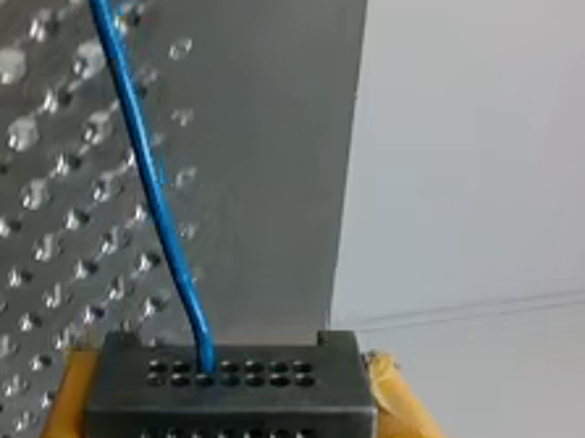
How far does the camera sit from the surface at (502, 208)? 47.3 inches
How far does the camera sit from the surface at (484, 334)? 50.5 inches
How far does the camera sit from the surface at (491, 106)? 42.6 inches
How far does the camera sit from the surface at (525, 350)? 49.5 inches
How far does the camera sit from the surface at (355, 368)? 4.5 inches
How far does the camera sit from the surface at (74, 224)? 9.0 inches
